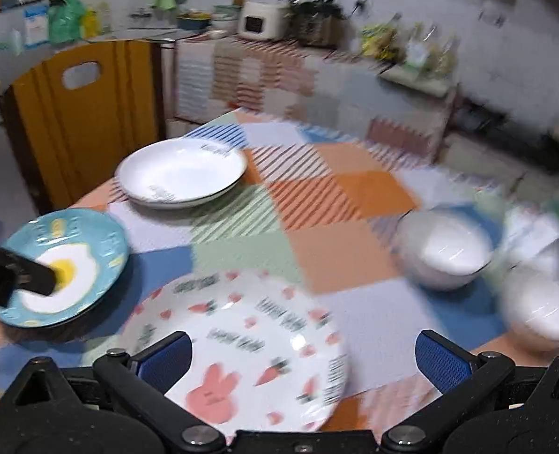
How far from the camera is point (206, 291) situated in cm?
35.4

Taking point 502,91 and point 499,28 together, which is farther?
point 502,91

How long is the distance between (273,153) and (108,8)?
7.729ft

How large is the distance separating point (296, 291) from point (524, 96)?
1.678m

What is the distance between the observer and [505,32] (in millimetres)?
1217

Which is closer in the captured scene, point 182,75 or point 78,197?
point 78,197

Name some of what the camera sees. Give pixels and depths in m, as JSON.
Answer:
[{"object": "rice cooker", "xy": [259, 21], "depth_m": 1.548}]

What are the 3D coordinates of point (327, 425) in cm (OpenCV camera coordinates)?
(4.0, 17.1, 26.7)

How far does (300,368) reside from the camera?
0.298 m

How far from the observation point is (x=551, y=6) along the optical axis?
39.87 inches

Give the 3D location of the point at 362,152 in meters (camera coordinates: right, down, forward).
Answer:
(0.170, -0.155, 0.698)

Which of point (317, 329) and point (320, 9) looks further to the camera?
point (320, 9)

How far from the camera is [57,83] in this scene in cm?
58.5

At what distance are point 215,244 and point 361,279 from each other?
0.624 ft

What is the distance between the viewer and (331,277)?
41.6cm

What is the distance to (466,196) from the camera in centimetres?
60.8

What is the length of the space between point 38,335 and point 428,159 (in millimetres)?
1416

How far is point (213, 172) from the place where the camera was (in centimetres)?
56.8
